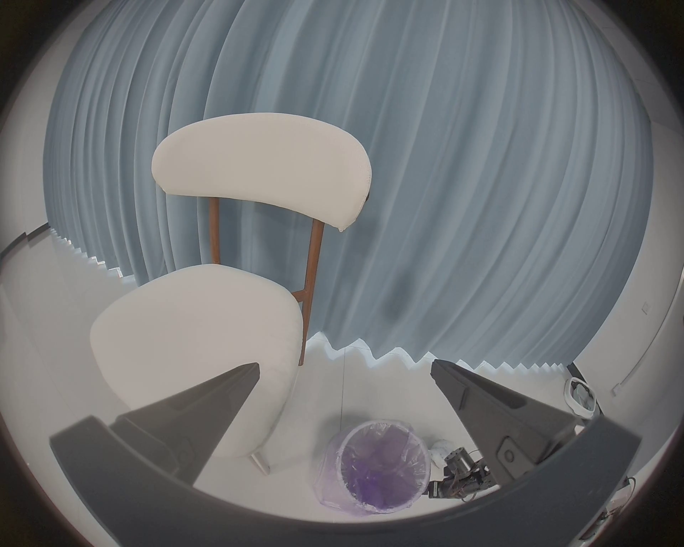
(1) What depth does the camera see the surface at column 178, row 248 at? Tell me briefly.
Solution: 570 millimetres from the camera.
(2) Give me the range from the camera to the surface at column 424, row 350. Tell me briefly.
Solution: Approximately 788 millimetres.
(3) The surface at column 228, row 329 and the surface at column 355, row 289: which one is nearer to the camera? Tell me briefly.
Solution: the surface at column 228, row 329
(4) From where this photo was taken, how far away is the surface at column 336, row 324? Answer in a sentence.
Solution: The depth is 754 millimetres.
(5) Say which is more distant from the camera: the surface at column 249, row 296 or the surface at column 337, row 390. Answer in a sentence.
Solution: The surface at column 337, row 390 is the farther one.
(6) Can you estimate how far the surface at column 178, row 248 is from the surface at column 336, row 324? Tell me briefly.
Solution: 712 millimetres or so.
